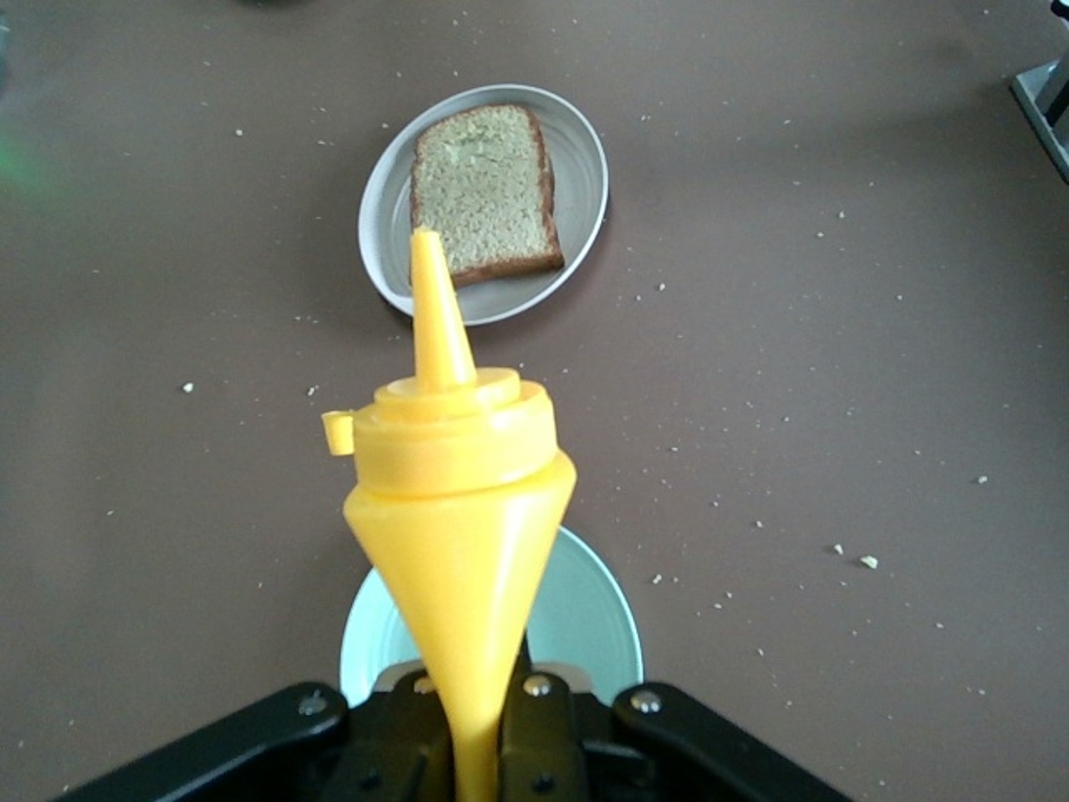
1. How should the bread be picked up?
Gently, so it doesn't crumble
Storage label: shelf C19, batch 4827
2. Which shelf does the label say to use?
Shelf C19
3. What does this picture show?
A black gripper holds a yellow squeeze bottle over a crumb-strewn brown surface, with sliced bread on a pale plate and an empty light blue plate nearby.
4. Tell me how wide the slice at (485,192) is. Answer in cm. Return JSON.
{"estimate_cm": 11.1}
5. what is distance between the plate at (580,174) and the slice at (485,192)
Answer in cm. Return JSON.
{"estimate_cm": 7.2}
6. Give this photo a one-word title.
Condiment
